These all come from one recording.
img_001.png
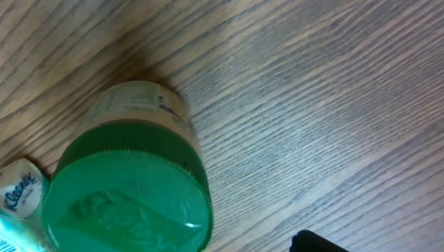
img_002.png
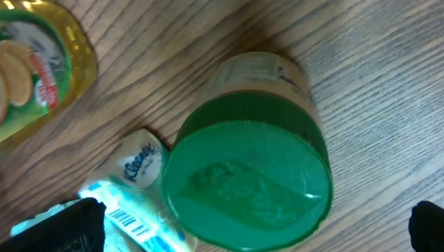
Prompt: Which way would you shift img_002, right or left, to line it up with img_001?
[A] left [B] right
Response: A

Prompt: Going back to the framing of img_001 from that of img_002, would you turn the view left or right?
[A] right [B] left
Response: A

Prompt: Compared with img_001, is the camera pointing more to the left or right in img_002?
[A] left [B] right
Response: A

